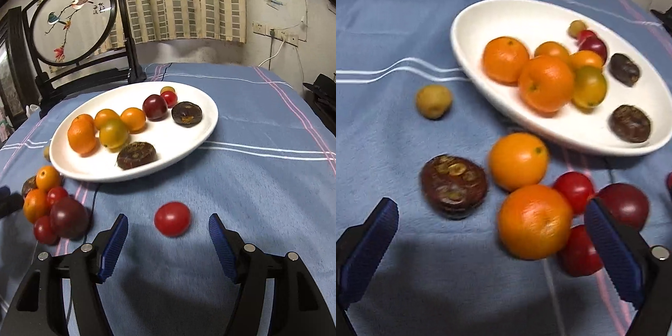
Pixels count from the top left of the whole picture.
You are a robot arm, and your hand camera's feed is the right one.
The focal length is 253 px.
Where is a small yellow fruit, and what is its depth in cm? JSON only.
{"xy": [434, 101], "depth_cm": 18.1}
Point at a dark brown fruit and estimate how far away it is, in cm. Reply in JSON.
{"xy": [453, 186], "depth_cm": 13.8}
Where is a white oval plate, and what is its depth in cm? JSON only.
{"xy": [654, 94], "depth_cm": 25.6}
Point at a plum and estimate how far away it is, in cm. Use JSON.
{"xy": [624, 204], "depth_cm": 13.7}
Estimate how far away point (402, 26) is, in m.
0.27
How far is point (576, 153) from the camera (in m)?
0.20
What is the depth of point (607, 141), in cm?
20.5
